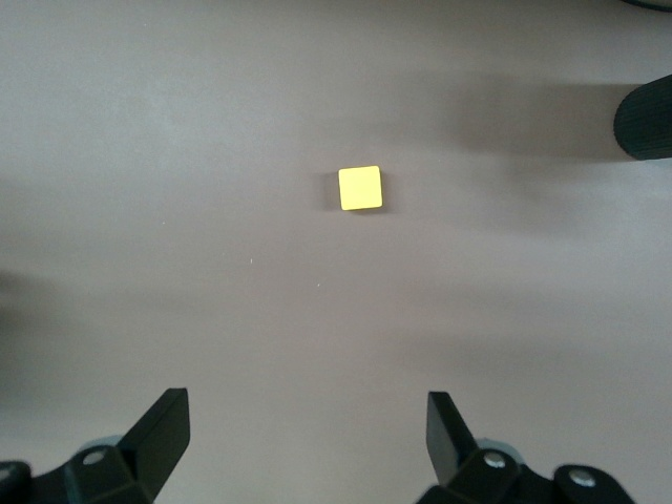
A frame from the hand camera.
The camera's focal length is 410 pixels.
Question: how much to nudge the hand left or right for the small bright yellow cube
Reply in plain English.
Answer: From here, 0.041 meters right.

Question: By how much should the gripper move forward to bring its tips level with the small bright yellow cube? Reply in plain English.
Answer: Approx. 0.341 meters.

